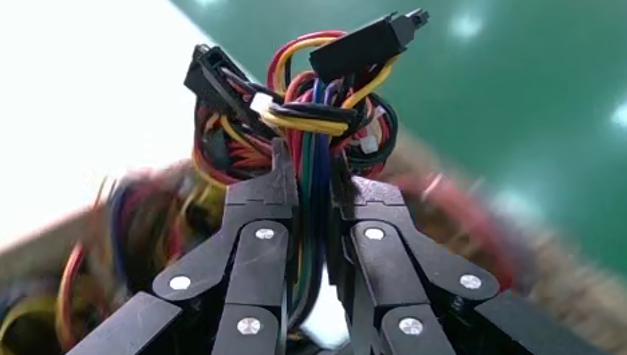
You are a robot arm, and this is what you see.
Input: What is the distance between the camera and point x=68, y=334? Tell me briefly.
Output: The camera's distance to point x=68, y=334 comes out to 0.287 m.
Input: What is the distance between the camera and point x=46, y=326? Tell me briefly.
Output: The camera's distance to point x=46, y=326 comes out to 0.293 m.
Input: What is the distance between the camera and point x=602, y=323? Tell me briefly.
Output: The camera's distance to point x=602, y=323 comes out to 0.316 m.
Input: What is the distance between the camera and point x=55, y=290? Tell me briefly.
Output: The camera's distance to point x=55, y=290 comes out to 0.298 m.
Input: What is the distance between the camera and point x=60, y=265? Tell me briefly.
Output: The camera's distance to point x=60, y=265 comes out to 0.318 m.
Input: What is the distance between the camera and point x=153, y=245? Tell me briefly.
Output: The camera's distance to point x=153, y=245 comes out to 0.335 m.
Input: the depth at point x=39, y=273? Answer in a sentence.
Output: From the viewpoint of this photo, point x=39, y=273 is 0.312 m away.
